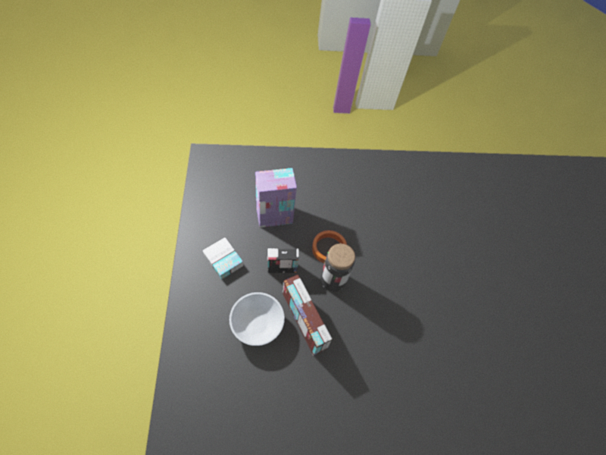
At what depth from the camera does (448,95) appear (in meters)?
2.50

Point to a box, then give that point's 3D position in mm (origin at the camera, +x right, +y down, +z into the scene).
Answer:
(306,315), at (8, 202, 928)

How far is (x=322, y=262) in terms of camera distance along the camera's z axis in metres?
1.09

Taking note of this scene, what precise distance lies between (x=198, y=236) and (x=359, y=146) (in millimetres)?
1349

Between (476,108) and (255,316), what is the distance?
6.861ft

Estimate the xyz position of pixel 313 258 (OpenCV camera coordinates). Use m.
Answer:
(0.030, 0.083, 1.102)

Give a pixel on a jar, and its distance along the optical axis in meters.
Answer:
(337, 267), 0.938 meters

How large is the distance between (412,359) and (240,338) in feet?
1.37

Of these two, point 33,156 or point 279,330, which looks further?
point 33,156

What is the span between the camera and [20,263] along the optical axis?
1.73 meters

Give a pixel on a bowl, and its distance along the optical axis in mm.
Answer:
(257,318), 999 mm

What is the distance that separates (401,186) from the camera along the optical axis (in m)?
1.25

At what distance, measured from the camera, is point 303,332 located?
97.7 cm

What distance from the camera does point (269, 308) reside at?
3.297 ft

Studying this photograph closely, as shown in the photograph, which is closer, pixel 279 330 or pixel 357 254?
pixel 279 330

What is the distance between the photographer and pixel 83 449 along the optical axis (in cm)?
140.0

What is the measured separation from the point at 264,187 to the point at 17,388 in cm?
126.1

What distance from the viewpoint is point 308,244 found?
112.3cm

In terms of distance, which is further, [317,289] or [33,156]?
[33,156]

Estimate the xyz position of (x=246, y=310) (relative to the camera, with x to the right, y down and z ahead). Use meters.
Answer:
(-0.139, 0.205, 1.002)
